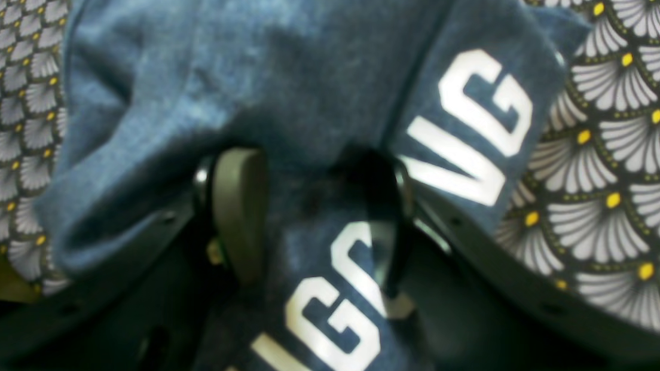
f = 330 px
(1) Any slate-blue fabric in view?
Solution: yes
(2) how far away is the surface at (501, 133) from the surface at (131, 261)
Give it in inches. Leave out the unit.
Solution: 4.6
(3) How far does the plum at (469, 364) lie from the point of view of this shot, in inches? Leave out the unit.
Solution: no plum visible
